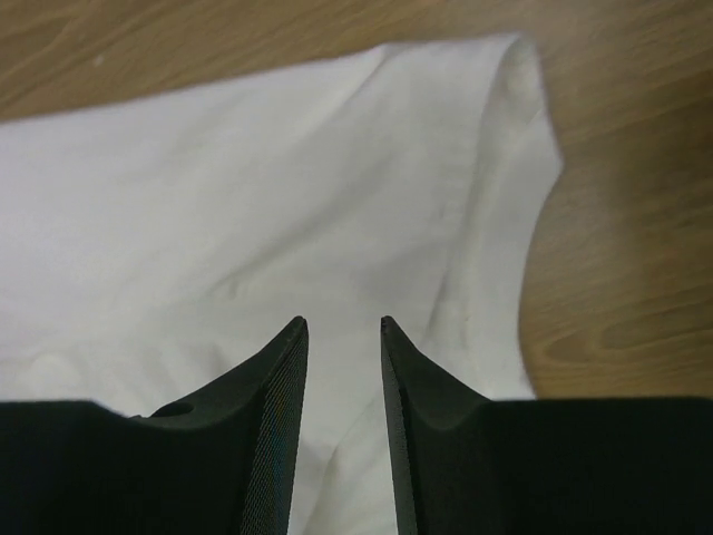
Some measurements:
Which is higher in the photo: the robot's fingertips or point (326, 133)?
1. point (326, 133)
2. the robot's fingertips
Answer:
1
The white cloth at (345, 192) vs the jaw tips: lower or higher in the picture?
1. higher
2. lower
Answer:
1
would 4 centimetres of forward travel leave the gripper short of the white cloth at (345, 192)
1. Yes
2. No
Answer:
1
